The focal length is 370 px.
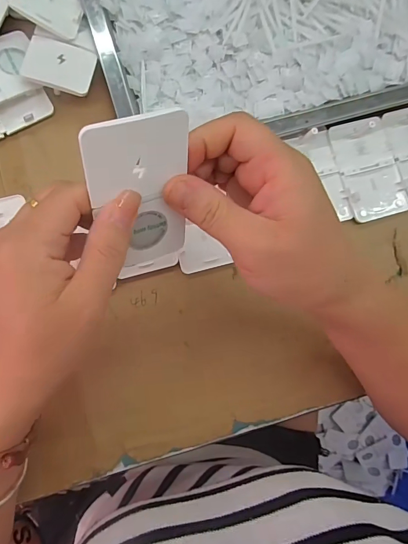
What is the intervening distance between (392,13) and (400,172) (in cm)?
14.0

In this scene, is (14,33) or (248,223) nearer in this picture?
(248,223)

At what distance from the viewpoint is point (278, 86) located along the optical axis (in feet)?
1.076

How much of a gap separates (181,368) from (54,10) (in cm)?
29.9

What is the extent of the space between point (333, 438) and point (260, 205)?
0.948 meters

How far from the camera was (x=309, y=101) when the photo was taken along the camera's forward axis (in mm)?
330

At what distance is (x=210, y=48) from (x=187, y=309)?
22.0cm

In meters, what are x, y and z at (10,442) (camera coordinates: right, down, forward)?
(-0.109, 0.095, 0.192)

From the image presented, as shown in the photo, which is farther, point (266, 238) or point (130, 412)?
point (130, 412)

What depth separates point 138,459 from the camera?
11.05 inches

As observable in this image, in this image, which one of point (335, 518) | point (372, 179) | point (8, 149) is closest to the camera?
point (335, 518)

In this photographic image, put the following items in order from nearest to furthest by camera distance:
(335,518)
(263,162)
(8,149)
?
(263,162)
(335,518)
(8,149)

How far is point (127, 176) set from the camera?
0.176 meters

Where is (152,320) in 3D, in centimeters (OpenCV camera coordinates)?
(-4.4, 3.9, 29.4)

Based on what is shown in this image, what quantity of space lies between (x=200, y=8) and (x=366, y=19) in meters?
0.146

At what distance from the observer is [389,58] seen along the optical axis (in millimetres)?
356

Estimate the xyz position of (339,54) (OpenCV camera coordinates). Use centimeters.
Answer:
(11.2, -18.8, 34.4)

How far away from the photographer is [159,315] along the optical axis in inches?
11.66

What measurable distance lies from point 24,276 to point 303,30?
0.321 metres

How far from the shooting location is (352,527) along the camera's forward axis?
0.218 meters

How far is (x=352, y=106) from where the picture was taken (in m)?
0.331

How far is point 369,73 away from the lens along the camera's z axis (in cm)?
35.1

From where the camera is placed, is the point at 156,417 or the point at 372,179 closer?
the point at 156,417
